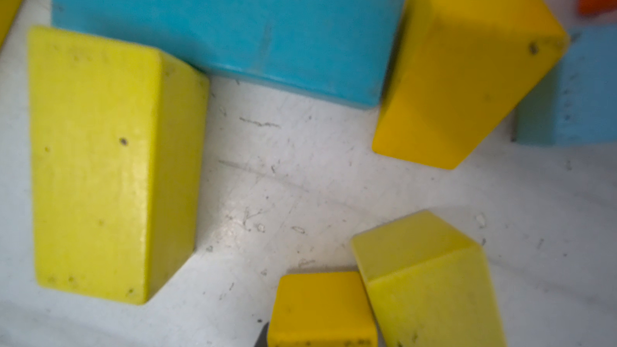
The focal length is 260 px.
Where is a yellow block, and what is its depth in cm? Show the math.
Location: (118, 99)
Edges: (96, 296), (120, 41)
Span in the image = √((120 - 96)² + (296 - 41)²) = 256 px
Actual span ≈ 5.8 cm
Distance = focal length · actual span / span in the image = 260 · 5.8 / 256 = 5.9 cm
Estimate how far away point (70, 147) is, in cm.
6.0
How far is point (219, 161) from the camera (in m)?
0.089
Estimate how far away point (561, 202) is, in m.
0.090
